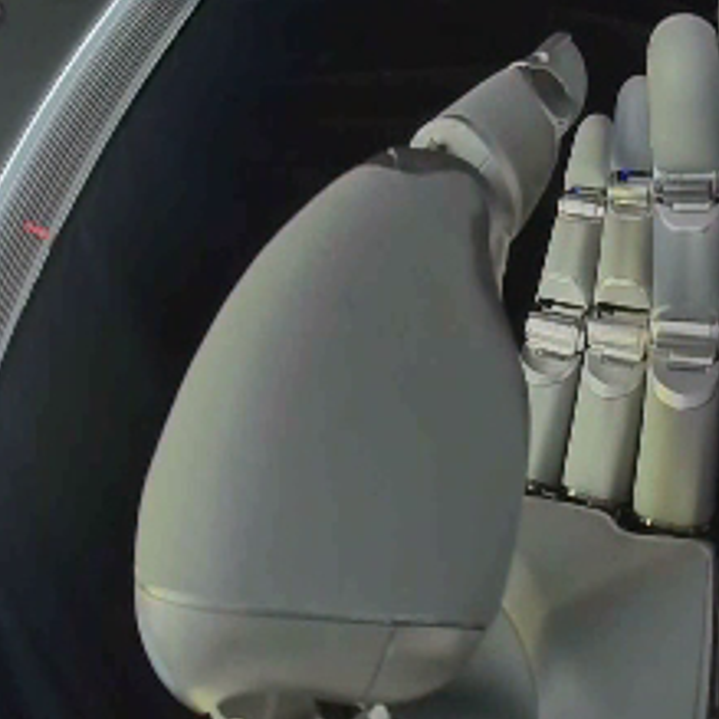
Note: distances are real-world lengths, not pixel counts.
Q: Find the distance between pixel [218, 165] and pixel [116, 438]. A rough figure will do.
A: 49cm
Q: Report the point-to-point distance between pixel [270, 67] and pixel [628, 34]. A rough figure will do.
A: 73cm
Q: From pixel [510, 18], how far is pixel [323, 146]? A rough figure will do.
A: 38cm
